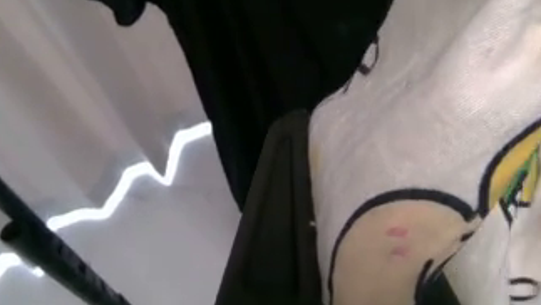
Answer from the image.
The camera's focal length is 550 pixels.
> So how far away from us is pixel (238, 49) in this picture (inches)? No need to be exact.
Approximately 24 in.
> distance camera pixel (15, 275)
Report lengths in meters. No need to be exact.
Approximately 1.34 m.
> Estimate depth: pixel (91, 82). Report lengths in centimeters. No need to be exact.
Approximately 118 cm.
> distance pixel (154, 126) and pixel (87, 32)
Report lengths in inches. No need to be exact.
Approximately 14 in.
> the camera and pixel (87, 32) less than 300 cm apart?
Yes.
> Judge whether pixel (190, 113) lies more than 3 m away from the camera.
No.
